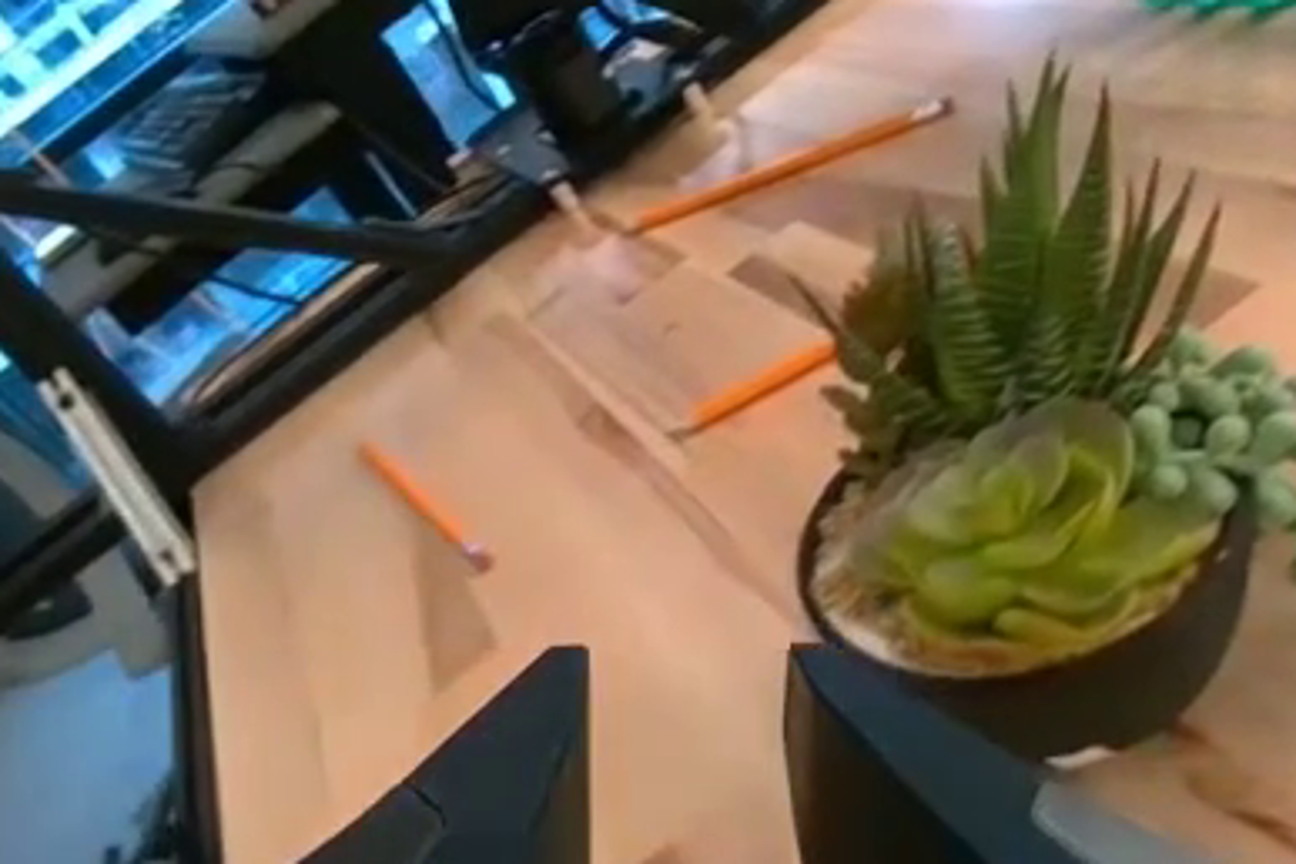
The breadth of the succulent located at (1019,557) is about 6.1 centimetres.
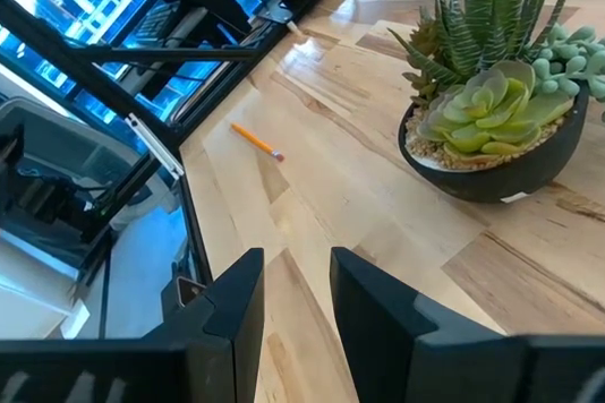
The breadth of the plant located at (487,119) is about 5.9 centimetres.
